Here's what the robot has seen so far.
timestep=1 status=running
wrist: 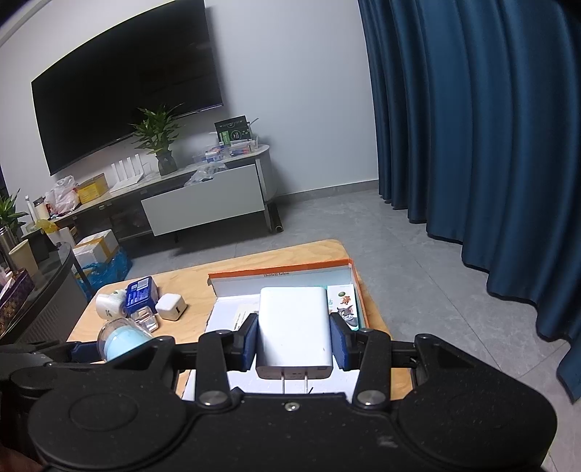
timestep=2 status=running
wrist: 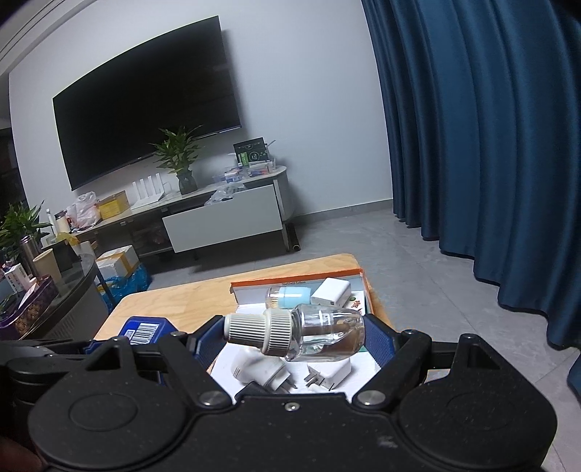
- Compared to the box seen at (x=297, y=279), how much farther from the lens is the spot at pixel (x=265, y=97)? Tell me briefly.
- It's 0.99 m farther away.
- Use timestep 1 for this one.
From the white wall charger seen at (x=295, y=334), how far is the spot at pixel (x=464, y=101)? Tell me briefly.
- Close to 1.08 m.
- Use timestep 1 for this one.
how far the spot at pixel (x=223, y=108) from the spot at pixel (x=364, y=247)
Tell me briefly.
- 1.12 m or so.
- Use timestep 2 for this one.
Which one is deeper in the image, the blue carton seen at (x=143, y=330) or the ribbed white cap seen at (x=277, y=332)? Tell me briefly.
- That's the blue carton.
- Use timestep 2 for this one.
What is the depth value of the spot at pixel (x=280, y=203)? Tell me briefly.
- About 1.35 m from the camera.
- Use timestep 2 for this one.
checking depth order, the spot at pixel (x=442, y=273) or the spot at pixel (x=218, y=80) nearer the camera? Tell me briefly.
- I'd say the spot at pixel (x=442, y=273).
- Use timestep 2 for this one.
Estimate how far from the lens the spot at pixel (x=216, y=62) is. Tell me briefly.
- About 1.25 m.
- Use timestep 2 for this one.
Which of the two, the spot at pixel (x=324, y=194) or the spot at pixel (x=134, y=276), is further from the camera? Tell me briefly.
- It would be the spot at pixel (x=324, y=194).
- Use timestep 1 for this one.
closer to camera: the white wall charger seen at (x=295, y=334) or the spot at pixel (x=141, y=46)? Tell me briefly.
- The white wall charger seen at (x=295, y=334) is closer.
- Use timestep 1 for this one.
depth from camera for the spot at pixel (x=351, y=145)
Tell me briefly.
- That's 1.56 m.
